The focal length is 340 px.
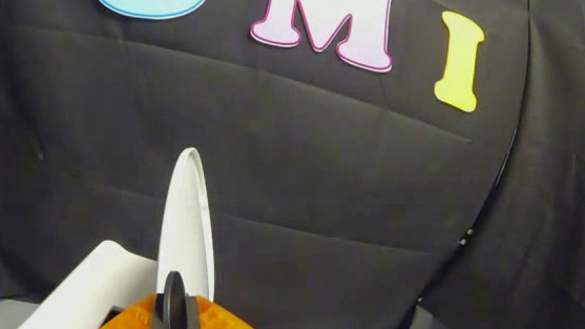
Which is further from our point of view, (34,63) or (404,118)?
(404,118)

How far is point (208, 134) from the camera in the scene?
815mm

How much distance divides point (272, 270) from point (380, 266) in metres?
0.365

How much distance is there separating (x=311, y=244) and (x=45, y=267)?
2.822 ft

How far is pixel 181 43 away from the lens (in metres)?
0.737

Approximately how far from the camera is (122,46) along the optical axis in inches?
27.71

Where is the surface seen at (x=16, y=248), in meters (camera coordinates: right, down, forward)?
(-0.866, 0.342, 0.797)

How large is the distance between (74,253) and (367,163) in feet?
3.013

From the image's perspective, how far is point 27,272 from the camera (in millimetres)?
840

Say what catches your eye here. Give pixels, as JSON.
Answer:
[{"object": "white toilet lid", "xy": [187, 213]}]

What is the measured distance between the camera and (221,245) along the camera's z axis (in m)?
0.916

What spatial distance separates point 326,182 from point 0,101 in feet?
3.107

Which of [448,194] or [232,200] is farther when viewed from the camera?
[448,194]

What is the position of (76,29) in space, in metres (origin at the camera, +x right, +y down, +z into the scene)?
(-0.518, -0.398, 0.658)

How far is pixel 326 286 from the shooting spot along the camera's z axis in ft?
3.395

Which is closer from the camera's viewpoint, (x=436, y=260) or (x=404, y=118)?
(x=404, y=118)

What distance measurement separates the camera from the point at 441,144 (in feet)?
3.125

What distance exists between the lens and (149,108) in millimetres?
766
